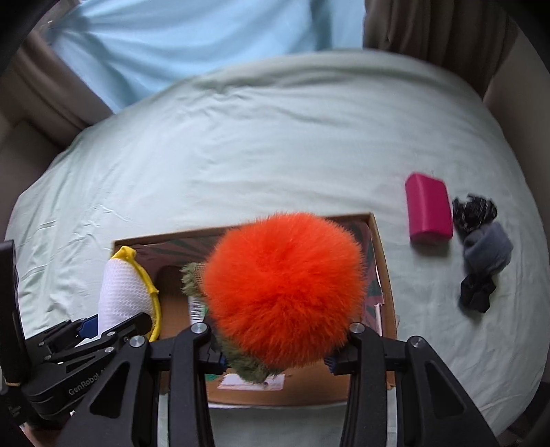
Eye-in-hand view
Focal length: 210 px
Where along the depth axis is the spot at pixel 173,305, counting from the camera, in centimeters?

About 27.2 centimeters.

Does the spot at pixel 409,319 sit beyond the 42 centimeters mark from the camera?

No.

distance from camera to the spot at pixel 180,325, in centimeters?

About 25.9 centimeters.

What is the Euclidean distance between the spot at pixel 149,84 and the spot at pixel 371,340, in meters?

About 1.085 meters.

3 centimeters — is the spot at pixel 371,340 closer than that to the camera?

No.

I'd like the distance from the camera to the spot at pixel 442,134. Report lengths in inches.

About 11.5 inches.

